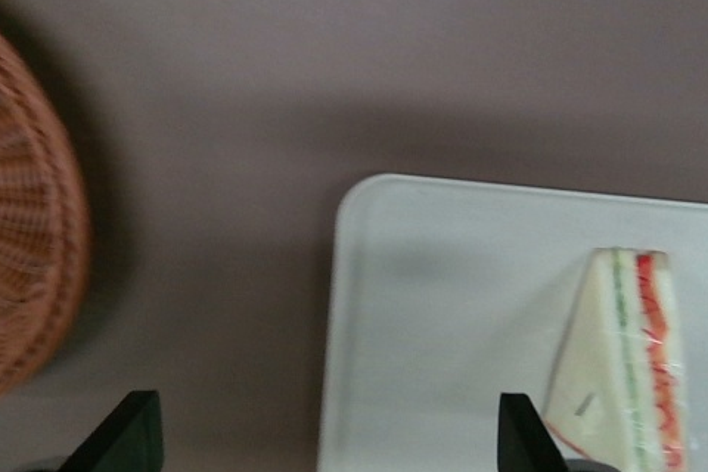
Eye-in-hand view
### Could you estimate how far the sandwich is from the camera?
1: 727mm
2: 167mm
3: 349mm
3

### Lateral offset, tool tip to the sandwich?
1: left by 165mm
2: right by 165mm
2

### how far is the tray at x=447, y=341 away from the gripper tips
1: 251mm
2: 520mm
1

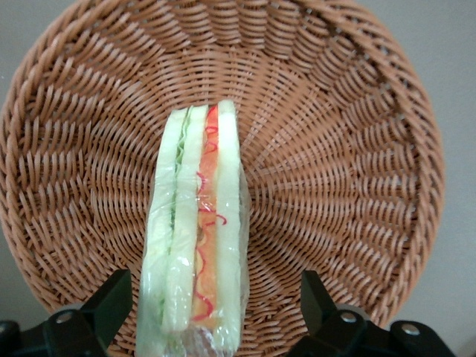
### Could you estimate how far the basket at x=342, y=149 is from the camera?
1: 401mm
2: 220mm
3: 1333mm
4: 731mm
2

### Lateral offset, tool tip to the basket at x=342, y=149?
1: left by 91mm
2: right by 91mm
2

